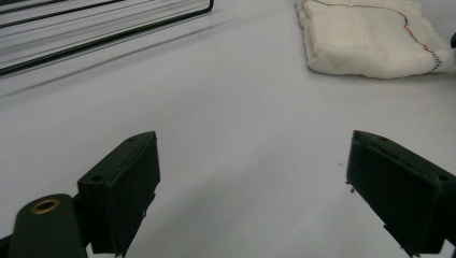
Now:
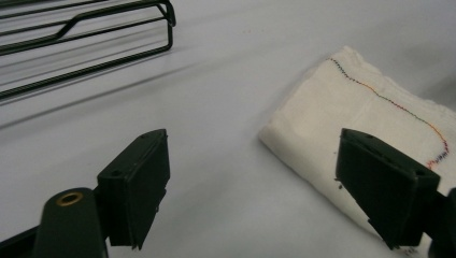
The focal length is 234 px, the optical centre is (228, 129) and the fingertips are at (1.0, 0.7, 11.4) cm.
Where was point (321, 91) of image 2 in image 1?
[329, 19]
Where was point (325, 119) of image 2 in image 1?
[345, 33]
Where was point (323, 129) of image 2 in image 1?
[349, 37]
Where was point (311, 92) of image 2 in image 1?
[324, 22]
